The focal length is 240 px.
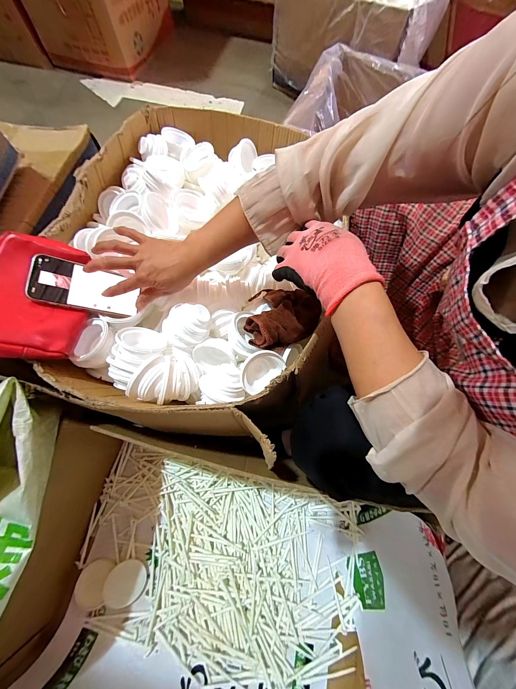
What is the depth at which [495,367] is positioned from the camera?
0.214 meters

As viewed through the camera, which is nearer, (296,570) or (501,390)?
(501,390)

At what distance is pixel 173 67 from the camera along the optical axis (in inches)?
46.54

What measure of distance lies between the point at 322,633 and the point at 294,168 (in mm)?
878

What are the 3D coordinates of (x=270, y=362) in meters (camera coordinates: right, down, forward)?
(0.020, 0.030, 0.397)

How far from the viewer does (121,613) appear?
0.524 meters

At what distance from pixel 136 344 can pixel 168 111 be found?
52.7 cm

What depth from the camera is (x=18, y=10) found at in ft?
2.947

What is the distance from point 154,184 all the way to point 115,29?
1.164 metres

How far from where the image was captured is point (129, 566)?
547mm

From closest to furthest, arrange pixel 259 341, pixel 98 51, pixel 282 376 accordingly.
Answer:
pixel 282 376, pixel 259 341, pixel 98 51

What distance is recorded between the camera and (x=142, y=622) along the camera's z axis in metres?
0.524

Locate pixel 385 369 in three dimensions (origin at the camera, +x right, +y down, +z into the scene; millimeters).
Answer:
(114, 22, 215)

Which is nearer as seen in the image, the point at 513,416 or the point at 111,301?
the point at 513,416

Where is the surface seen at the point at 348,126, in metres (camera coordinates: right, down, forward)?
(0.098, -0.236, 0.261)

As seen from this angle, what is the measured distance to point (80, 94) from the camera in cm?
109.1

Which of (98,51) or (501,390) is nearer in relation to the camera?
(501,390)

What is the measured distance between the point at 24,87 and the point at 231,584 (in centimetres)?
201.9

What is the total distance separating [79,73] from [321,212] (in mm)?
1587

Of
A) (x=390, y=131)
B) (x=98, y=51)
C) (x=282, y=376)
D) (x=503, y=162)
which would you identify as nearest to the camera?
(x=503, y=162)

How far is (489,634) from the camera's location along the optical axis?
35.6 cm

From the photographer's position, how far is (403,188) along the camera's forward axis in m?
0.251

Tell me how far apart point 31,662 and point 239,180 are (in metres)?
1.054
